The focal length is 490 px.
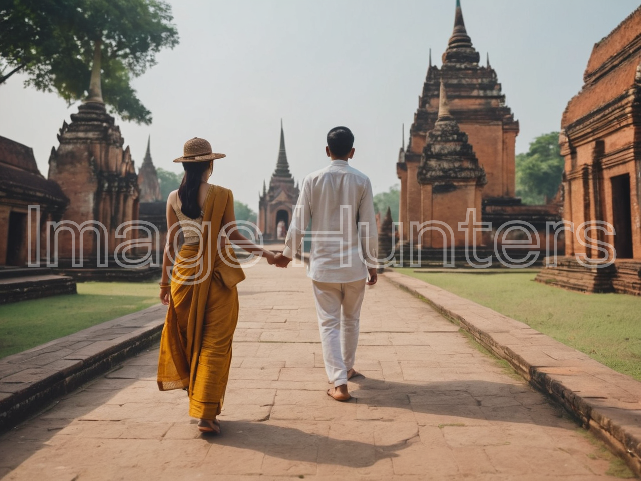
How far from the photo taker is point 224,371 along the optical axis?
2479 mm

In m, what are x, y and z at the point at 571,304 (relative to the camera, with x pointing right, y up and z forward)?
(3.25, -0.83, 6.36)

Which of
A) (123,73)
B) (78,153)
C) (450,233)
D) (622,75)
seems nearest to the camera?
(622,75)

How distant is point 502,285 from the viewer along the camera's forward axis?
9102 mm

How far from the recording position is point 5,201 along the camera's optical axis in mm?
8969

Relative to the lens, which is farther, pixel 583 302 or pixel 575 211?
pixel 575 211

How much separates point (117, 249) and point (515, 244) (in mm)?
12528

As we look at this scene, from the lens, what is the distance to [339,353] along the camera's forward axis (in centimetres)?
294

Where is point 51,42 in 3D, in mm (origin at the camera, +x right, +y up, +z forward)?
(-7357, 5410, 13414)

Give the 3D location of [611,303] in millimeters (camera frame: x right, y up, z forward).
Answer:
(3727, -804, 6270)

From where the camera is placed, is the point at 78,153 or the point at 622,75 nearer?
the point at 622,75

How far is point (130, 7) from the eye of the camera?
14.9m

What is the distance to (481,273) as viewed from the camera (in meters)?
12.3

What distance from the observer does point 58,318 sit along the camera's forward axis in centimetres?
569

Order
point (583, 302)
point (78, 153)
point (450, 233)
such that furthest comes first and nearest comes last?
1. point (450, 233)
2. point (78, 153)
3. point (583, 302)

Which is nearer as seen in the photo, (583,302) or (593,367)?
(593,367)

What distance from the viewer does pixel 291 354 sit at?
4016mm

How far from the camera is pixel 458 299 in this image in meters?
6.36

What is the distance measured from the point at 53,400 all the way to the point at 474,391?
2.54 meters

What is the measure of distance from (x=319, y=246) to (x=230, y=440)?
1234mm

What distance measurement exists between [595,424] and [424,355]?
1.72 meters

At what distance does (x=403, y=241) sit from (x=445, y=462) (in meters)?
15.7

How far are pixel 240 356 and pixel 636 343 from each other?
3.21 metres
